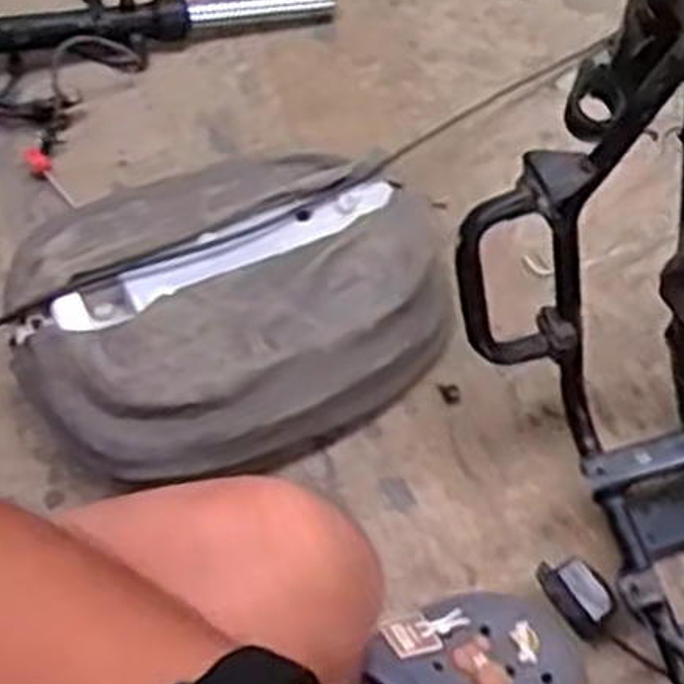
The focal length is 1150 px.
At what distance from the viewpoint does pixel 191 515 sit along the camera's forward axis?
42.9 centimetres

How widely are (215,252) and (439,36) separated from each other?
0.346 metres

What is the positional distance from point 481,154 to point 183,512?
2.261 ft

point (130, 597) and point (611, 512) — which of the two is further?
point (611, 512)

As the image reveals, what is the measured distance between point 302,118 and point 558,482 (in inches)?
15.83

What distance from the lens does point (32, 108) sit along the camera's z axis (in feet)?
3.281

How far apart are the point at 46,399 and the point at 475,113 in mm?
459

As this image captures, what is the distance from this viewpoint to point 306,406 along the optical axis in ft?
2.857

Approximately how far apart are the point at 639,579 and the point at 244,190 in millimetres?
422

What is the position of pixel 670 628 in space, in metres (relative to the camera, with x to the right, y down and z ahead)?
(0.223, 0.194, 0.786)

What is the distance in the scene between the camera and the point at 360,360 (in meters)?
0.885

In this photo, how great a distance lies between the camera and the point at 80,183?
998 millimetres

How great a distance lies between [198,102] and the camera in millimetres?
1026

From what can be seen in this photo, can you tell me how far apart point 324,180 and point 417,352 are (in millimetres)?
163

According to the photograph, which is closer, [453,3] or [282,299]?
[282,299]

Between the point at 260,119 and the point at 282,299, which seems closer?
the point at 282,299

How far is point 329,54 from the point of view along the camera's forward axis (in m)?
1.071

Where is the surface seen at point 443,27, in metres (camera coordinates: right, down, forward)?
(0.097, -0.299, 1.089)

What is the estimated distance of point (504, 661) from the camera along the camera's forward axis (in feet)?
2.608

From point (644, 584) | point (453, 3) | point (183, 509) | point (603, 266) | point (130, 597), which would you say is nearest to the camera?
point (130, 597)

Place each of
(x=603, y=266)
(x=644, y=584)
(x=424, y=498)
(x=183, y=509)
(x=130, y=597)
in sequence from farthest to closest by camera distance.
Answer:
(x=603, y=266) → (x=424, y=498) → (x=644, y=584) → (x=183, y=509) → (x=130, y=597)

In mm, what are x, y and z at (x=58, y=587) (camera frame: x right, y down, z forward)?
(-90, 78, 368)

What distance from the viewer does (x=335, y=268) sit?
0.899 meters
